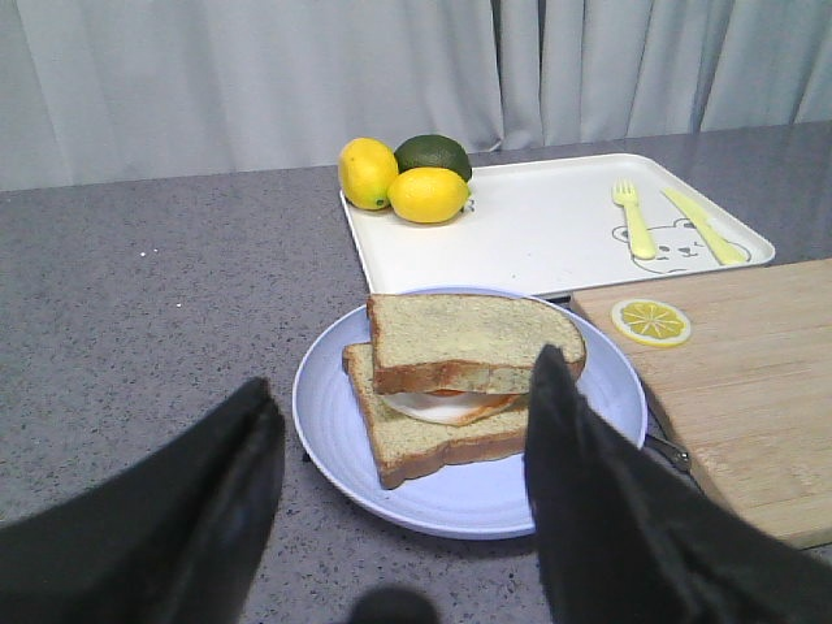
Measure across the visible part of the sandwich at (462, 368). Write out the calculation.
Actual span ≈ 15.4 cm
Edges: (356, 398), (581, 336)
Apparent span = √((581 − 356)² + (398 − 336)²) = 233 px
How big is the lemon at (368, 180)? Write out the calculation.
Actual span ≈ 7.4 cm
Edges: (368, 138), (368, 208)
Apparent span = 208 − 138 = 70 px
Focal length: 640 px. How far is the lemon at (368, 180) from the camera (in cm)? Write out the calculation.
Depth = focal length × actual span ÷ apparent span = 640 × 7.4 ÷ 70 = 67.7 cm
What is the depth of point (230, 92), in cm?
72.1
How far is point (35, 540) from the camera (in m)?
0.066
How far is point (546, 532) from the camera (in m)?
0.105
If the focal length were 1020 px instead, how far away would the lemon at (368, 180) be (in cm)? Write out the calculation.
Depth = focal length × actual span ÷ apparent span = 1020 × 7.4 ÷ 70 = 107.8 cm
